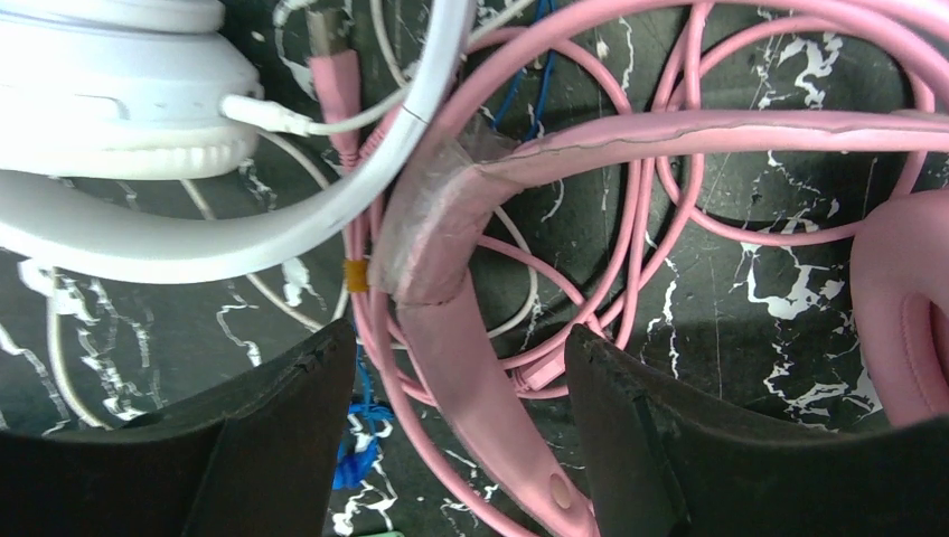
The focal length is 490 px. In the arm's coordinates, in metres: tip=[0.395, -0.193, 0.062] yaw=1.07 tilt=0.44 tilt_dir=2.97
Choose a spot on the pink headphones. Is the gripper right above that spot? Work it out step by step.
Pink headphones: pixel (447, 291)
Going straight down, the gripper lands at: (458, 330)
Gap right in the picture ≈ -0.004 m
Gap up in the picture ≈ 0.013 m
Picture right, in the arm's axes = (cos(yaw), sin(yaw)) = (cos(1.07), sin(1.07)) = (0.480, 0.877)
Picture up, in the arm's axes = (-sin(yaw), cos(yaw)) = (-0.877, 0.480)
Move = gap right × picture right + gap up × picture up = -0.004 × (0.480, 0.877) + 0.013 × (-0.877, 0.480) = (-0.013, 0.003) m
Goal = tip + move = (0.395, -0.193) + (-0.013, 0.003) = (0.382, -0.190) m
Length of the move = √((-0.013)² + 0.003²) = 0.013 m
Lined up (within 0.02 m)? 0.013 < 0.02, so yes
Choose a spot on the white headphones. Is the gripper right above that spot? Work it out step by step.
White headphones: pixel (111, 106)
Going straight down, the gripper lands at: (458, 330)
Gap right in the picture ≈ -0.074 m
Gap up in the picture ≈ 0.068 m
Picture right, in the arm's axes = (cos(yaw), sin(yaw)) = (cos(1.07), sin(1.07)) = (0.480, 0.877)
Picture up, in the arm's axes = (-sin(yaw), cos(yaw)) = (-0.877, 0.480)
Move = gap right × picture right + gap up × picture up = -0.074 × (0.480, 0.877) + 0.068 × (-0.877, 0.480) = (-0.095, -0.032) m
Goal = tip + move = (0.395, -0.193) + (-0.095, -0.032) = (0.300, -0.225) m
Length of the move = √((-0.095)² + (-0.032)²) = 0.100 m
Lined up (within 0.02 m)? 0.100 ≥ 0.02, so no
